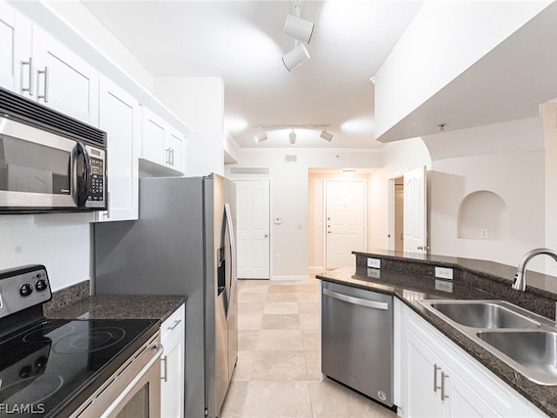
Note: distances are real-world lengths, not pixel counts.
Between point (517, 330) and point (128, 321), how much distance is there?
1827 mm

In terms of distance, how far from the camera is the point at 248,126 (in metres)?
4.47

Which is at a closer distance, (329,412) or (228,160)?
(329,412)

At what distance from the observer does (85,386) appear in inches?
35.6

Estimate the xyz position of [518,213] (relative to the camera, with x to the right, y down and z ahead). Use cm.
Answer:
(261, 5, 300)

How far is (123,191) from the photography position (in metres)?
1.70

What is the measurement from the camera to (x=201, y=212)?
74.0 inches

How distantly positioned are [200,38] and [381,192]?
186 inches

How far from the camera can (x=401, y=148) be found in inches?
193

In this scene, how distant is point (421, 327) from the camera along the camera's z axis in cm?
157

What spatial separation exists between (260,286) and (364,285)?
361cm

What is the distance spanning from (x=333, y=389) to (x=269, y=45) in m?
2.75

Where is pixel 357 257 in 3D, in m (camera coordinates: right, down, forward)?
(0.79, 0.48, 2.80)

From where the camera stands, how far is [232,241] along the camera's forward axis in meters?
2.21

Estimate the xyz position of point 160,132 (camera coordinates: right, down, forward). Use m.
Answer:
(-0.90, -0.58, 2.20)

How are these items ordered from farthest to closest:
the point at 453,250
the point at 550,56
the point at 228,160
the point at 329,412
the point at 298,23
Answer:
the point at 228,160 > the point at 453,250 > the point at 329,412 > the point at 298,23 > the point at 550,56

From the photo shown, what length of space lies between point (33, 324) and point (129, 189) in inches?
31.5

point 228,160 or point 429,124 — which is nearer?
point 429,124

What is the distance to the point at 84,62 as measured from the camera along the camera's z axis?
1.42m

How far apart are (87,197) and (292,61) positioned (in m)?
1.52

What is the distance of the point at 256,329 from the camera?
3454mm

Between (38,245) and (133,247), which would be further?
(133,247)

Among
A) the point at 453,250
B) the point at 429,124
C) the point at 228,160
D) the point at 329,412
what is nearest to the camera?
the point at 329,412
